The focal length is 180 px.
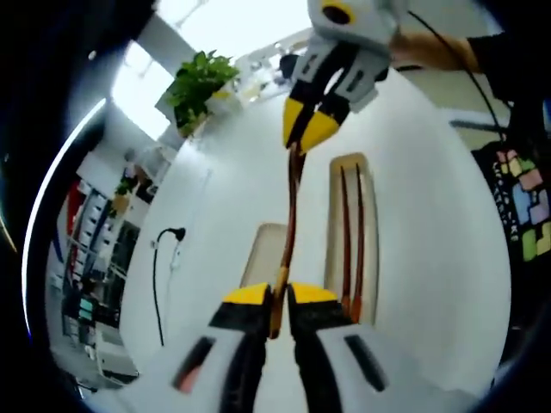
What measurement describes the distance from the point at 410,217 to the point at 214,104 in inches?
32.83

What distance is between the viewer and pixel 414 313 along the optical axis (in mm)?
110

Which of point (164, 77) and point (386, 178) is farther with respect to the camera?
point (164, 77)

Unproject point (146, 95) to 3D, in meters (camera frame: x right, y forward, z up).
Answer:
(-2.457, 2.157, 1.965)

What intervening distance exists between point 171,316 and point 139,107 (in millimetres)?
3913

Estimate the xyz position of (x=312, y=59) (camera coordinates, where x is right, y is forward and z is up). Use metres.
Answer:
(0.030, 0.131, 0.138)

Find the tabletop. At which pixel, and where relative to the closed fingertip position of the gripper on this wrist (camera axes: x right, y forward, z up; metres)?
(224, 189), offset (-0.127, 0.274, 0.081)

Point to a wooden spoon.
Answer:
[291, 215]

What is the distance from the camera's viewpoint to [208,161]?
55.9 centimetres

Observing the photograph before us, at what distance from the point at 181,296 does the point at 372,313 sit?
13.68 inches

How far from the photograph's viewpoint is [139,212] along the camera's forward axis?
6.638 ft

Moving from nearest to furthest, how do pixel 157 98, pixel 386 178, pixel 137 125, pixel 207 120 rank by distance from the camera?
pixel 386 178 → pixel 207 120 → pixel 157 98 → pixel 137 125

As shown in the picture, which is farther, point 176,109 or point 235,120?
point 176,109

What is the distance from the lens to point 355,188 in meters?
0.22

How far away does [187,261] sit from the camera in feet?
1.12

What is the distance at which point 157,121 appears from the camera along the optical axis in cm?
270.8

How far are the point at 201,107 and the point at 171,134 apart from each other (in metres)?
2.00

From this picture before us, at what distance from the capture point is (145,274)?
0.46 m

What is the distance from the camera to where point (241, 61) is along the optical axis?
1.05 m
